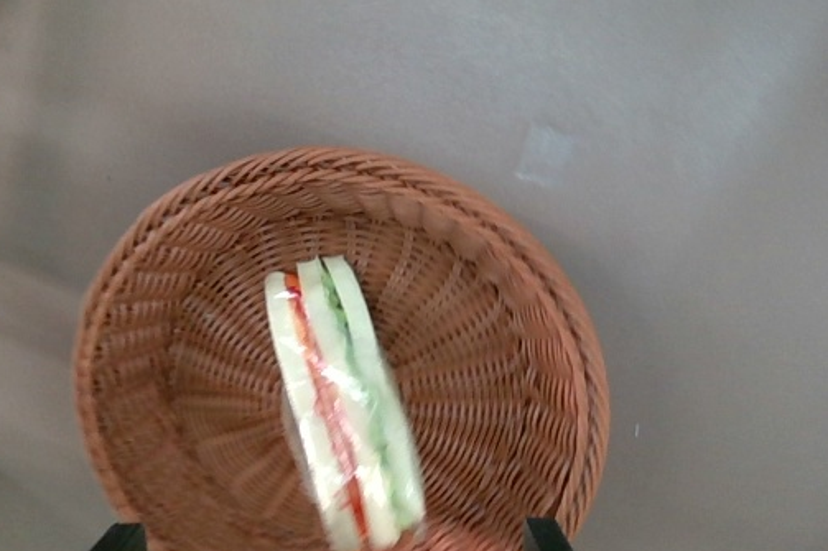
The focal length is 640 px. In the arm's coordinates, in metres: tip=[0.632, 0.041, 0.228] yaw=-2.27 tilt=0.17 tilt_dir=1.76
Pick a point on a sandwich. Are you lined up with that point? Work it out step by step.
Sandwich: at (339, 403)
Spot straight below the gripper: (393, 280)
Error right in the image ≈ -0.020 m
Error up in the image ≈ -0.042 m
Image right, in the arm's axes = (cos(yaw), sin(yaw)) = (cos(-2.27), sin(-2.27)) = (-0.644, -0.765)
Image up, in the arm's axes = (-sin(yaw), cos(yaw)) = (0.765, -0.644)
Move = error right * image right + error up * image up = -0.020 * (-0.644, -0.765) + (-0.042) * (0.765, -0.644) = (-0.019, 0.042) m
New position = tip + move = (0.632, 0.041) + (-0.019, 0.042) = (0.613, 0.083) m
Distance to move = sqrt((-0.019)^2 + 0.042^2) = 0.046 m
Lined up (within 0.02 m)? 0.046 >= 0.02, so no
